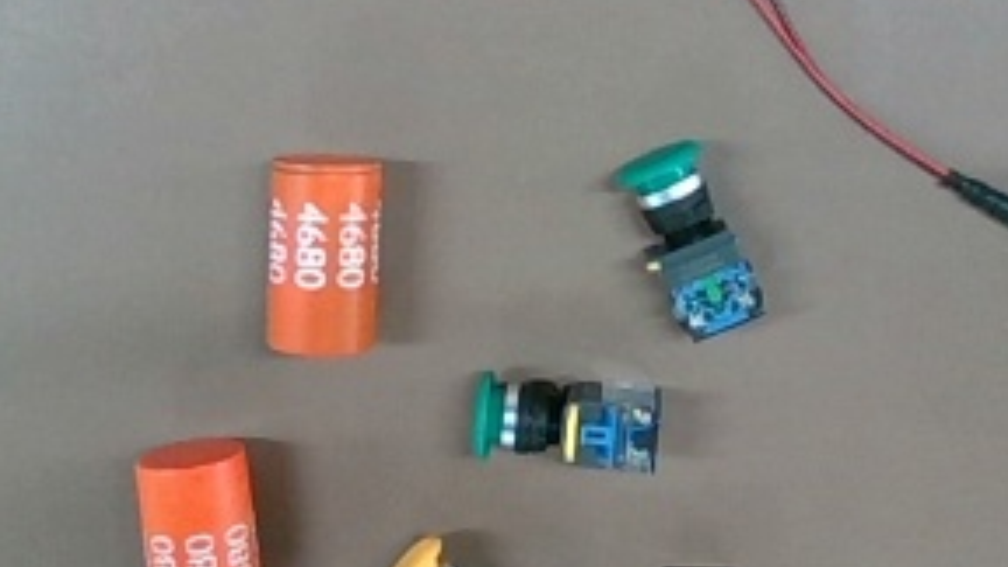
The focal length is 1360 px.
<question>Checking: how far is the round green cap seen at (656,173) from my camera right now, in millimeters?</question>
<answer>555 millimeters</answer>
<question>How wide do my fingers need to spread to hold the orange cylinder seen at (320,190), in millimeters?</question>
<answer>44 millimeters</answer>
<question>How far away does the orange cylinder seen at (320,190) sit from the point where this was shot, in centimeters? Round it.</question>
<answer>55 centimeters</answer>
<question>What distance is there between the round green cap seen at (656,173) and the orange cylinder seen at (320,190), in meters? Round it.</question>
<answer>0.14 meters</answer>
